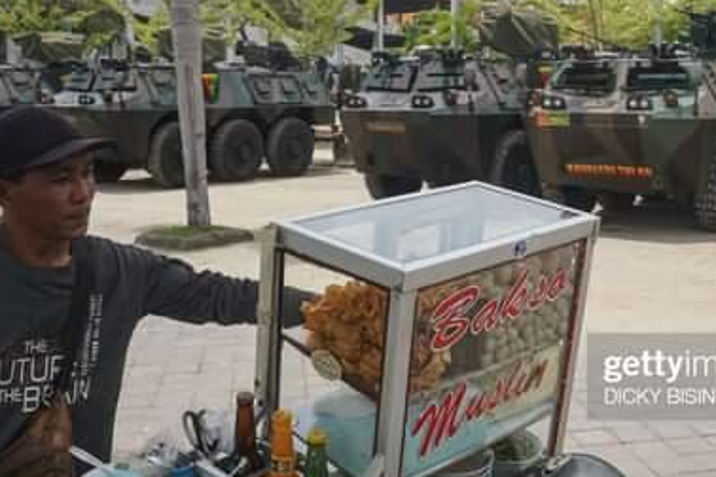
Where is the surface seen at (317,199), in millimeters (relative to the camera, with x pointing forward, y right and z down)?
(13933, -547, -535)

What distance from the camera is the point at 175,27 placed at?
10.0 metres

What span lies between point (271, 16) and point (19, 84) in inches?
454

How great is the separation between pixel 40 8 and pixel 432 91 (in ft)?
61.0

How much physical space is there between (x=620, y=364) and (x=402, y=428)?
395cm

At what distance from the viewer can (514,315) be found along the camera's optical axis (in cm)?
227

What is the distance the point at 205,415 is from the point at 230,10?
2561 centimetres

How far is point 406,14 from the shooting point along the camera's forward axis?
47.4m

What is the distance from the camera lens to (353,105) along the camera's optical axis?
12749 mm

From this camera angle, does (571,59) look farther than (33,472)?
Yes

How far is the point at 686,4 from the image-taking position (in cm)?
2394

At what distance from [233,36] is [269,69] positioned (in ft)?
36.8

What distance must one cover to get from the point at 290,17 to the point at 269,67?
11231 millimetres

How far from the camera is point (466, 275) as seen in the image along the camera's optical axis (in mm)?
2048

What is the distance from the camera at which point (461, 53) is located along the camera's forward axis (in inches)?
503

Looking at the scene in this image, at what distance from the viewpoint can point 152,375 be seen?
5638mm

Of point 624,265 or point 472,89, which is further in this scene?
point 472,89

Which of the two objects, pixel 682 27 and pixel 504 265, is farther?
pixel 682 27

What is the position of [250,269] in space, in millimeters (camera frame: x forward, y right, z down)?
(8869, -918, 269)

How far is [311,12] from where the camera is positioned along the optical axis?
27.3 metres

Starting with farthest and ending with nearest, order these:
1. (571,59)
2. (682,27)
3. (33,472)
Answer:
(682,27) → (571,59) → (33,472)

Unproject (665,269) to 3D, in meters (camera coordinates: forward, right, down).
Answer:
(8.45, 2.64, 0.27)

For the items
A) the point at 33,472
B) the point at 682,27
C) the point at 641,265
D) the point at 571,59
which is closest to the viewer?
the point at 33,472
